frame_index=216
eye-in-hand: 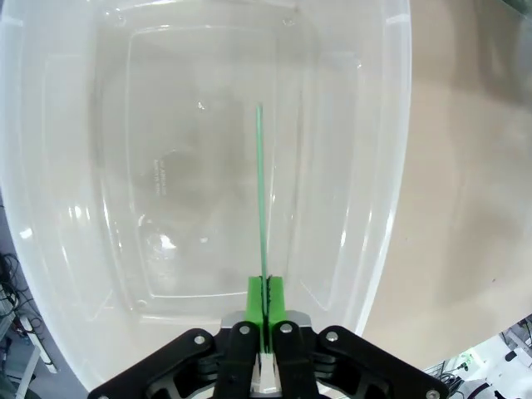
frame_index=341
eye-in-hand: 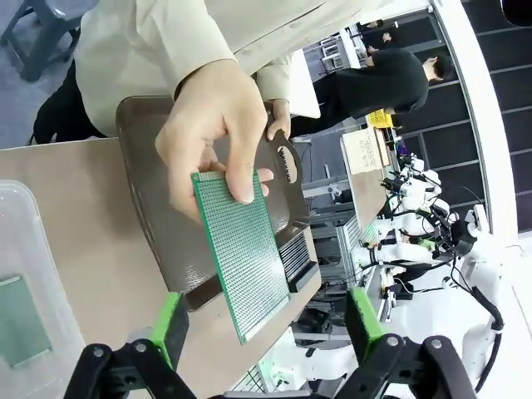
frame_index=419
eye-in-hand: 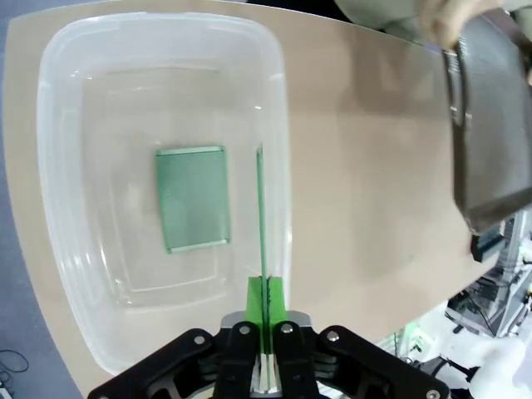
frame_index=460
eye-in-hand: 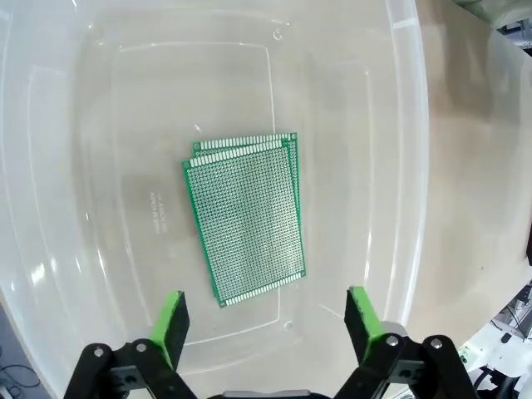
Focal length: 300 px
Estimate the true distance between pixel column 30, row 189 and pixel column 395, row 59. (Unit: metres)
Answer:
around 0.246m
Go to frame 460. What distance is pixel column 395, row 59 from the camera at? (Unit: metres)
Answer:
around 0.145m
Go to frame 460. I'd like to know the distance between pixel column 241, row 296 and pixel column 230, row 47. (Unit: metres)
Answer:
around 0.193m
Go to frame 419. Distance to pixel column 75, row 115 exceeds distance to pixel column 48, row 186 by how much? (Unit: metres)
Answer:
around 0.076m
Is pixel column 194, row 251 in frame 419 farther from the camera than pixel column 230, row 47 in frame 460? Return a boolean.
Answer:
true
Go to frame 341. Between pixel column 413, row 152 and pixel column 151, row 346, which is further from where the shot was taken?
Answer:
pixel column 413, row 152
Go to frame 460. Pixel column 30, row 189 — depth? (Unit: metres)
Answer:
around 0.159m
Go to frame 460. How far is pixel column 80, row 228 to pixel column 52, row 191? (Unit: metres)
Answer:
around 0.032m
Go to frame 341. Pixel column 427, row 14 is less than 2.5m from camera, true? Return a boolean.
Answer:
false
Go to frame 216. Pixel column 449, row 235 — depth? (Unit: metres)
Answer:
around 0.314m
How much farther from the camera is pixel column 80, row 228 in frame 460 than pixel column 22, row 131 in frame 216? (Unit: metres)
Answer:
0.063m
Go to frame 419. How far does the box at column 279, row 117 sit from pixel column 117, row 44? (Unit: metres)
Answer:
around 0.163m
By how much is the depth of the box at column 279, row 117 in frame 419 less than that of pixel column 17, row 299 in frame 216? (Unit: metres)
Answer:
0.863m
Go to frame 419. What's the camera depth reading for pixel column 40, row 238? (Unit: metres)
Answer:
around 0.270m
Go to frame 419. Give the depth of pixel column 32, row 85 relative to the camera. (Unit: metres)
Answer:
around 0.234m
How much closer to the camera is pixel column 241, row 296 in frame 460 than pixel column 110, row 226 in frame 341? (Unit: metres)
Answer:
0.221m
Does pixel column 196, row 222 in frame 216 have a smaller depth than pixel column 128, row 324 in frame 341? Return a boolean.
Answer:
true
